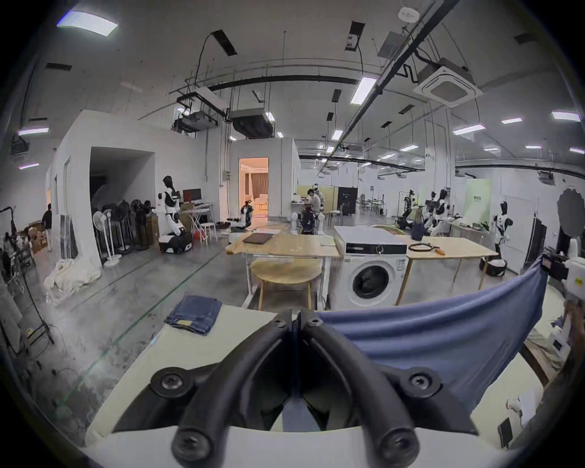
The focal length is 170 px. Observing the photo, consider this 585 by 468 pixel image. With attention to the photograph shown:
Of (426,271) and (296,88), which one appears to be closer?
(426,271)

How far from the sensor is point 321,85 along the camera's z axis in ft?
15.668

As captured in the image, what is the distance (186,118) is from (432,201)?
7.526m

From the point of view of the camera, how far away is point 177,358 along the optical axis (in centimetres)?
51.0

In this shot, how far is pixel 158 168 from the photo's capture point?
347.3cm

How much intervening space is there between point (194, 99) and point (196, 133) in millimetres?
1534

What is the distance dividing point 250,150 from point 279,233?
510.0cm

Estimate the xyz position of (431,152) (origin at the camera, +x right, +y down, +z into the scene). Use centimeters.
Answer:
(522.0, -307.2, 467.8)

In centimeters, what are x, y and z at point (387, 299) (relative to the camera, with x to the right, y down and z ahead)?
(90.4, 61.8, 142.9)

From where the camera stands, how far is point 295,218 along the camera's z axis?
2.793 m

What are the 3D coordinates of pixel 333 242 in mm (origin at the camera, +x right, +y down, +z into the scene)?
(394, 81, 1662)

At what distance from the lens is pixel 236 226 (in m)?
3.575

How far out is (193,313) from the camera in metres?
0.765

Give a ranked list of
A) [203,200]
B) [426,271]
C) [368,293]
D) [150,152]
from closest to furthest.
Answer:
[368,293] → [426,271] → [150,152] → [203,200]

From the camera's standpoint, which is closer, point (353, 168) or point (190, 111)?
point (190, 111)

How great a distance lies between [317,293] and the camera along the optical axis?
184.7 cm

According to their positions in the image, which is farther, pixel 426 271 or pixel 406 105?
pixel 406 105

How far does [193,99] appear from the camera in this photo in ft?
11.133

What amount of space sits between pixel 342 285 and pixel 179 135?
582.5 centimetres

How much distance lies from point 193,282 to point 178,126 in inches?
197.21

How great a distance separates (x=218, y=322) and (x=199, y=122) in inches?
223.59

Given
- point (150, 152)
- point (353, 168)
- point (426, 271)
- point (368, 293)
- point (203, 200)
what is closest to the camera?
point (368, 293)

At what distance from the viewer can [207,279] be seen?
7.387 feet
